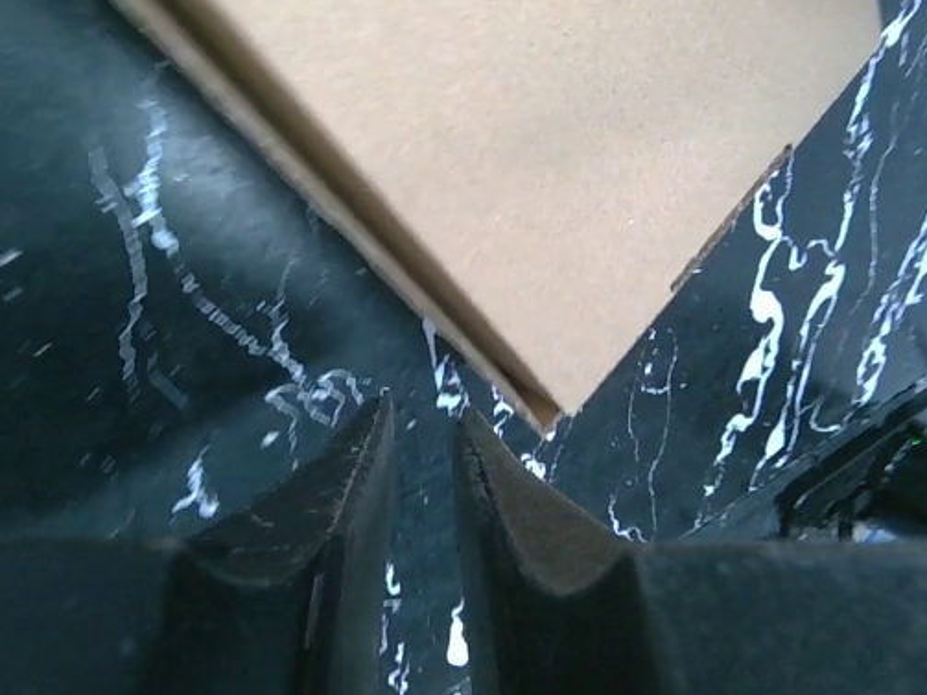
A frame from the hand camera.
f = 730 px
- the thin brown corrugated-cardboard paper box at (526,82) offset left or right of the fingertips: Right: 0.019 metres.
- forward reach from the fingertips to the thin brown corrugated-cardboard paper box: 0.035 metres.
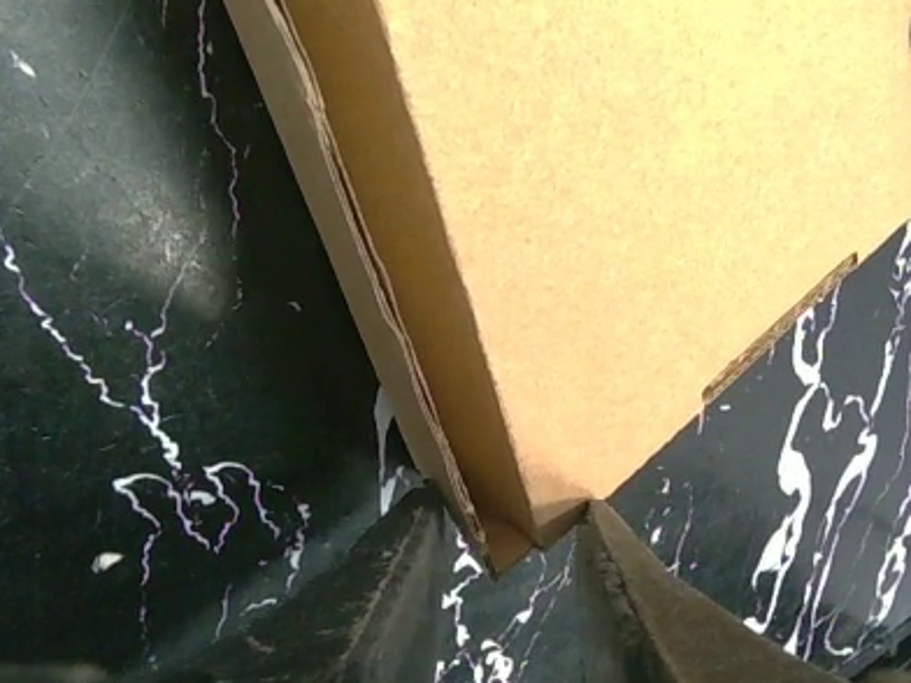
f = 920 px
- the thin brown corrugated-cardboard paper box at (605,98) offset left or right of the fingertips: Right: 0.013 metres.
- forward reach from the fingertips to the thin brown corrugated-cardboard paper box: 0.022 metres.
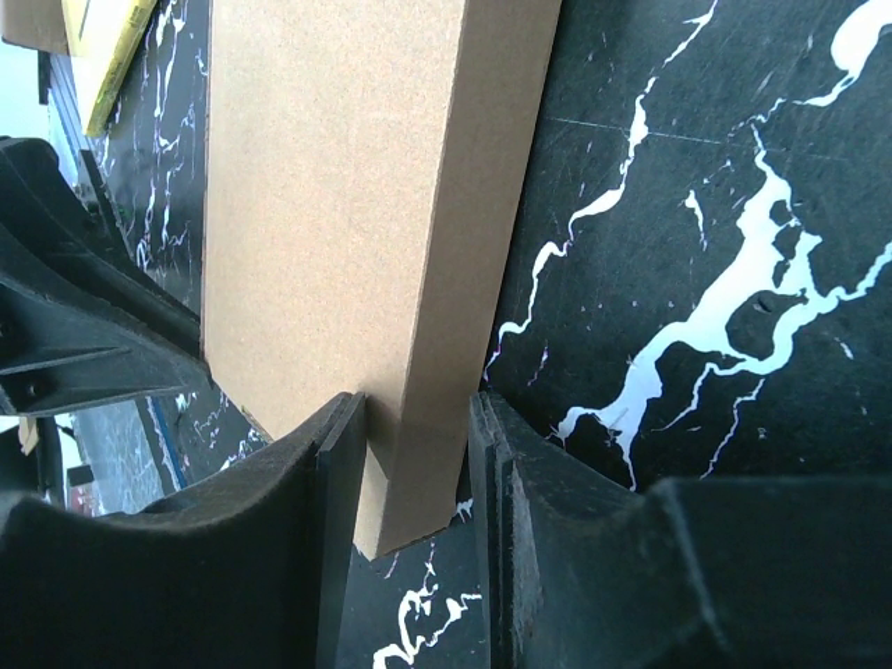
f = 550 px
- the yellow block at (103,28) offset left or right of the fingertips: Left: 0.224 metres.
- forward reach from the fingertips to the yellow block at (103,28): 0.326 metres.
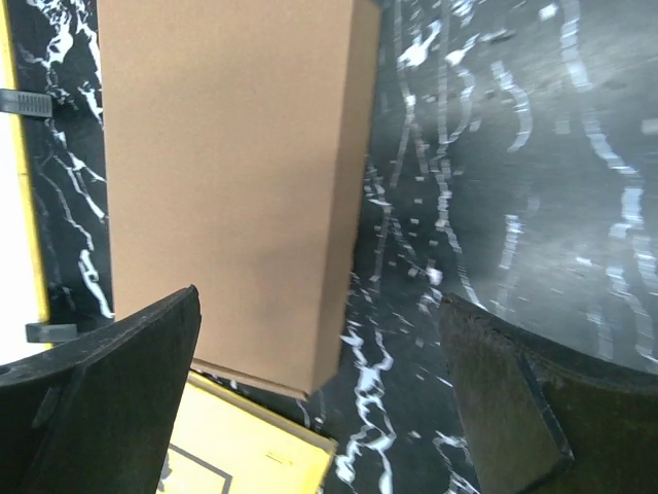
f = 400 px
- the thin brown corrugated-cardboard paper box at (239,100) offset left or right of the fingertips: Left: 0.037 metres.
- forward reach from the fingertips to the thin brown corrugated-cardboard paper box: 0.091 metres.
